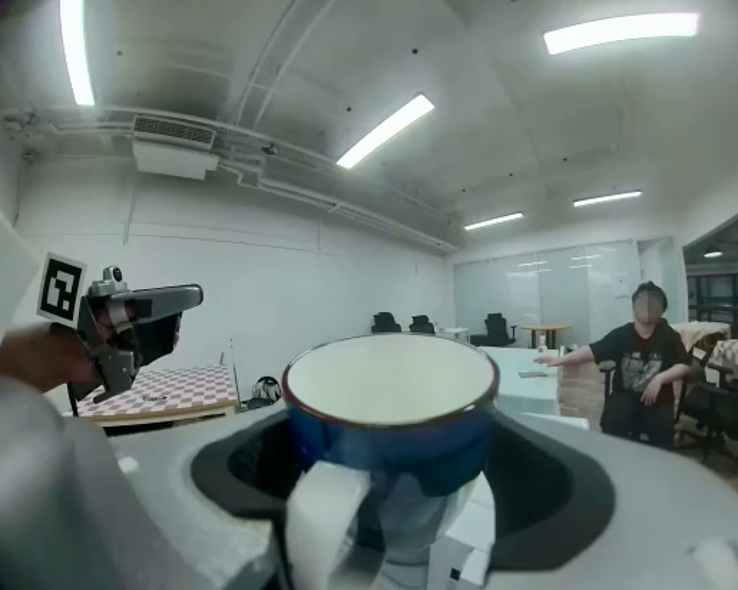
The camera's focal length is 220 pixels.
Q: What distance is the spot at (502, 199) from the camera at? Reply in plain English.
A: Its depth is about 472 centimeters.
Q: Can you tell me which is farther away, the spot at (202, 247) or the spot at (436, 188)? Reply in plain English.
A: The spot at (436, 188) sits farther back.
Q: Of the two, the spot at (416, 458) and the spot at (420, 320), which one is farther back? Reply in plain English.
A: The spot at (420, 320) lies farther out.
Q: Distance of the spot at (434, 149) from the lens? Reply in plain English.
A: Its depth is about 318 centimeters.
Q: What distance separates the spot at (572, 212) from the camera? Reply in plain English.
A: Roughly 351 centimeters from the viewpoint.
Q: how far between the spot at (572, 212) and the spot at (436, 188)
Reply in plain English.
A: They're about 324 centimeters apart.
